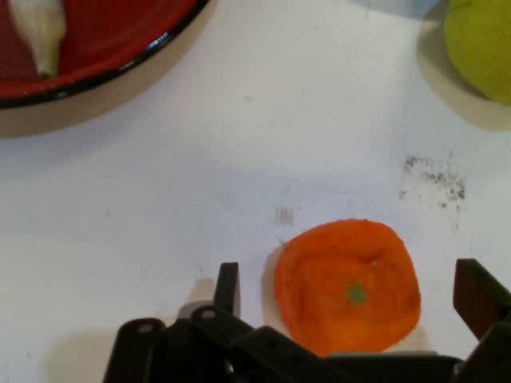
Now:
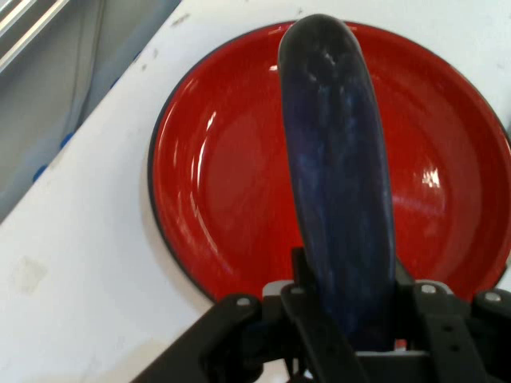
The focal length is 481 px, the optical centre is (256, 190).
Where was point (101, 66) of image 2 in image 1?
out of view
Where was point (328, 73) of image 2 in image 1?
out of view
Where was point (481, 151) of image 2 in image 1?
out of view
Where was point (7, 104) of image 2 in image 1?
out of view
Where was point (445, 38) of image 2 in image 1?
out of view
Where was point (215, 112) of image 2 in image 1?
out of view
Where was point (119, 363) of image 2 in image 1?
out of view
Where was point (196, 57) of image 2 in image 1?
out of view
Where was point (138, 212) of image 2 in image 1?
out of view
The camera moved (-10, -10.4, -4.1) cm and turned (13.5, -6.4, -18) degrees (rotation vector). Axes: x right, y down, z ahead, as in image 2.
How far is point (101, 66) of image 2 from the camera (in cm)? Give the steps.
Same point in image 1: out of view, so can't triangulate
Depth by eye ~ 72.7 cm
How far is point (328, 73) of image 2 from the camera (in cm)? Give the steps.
Same point in image 1: out of view, so can't triangulate
Depth by eye ~ 14.3 cm
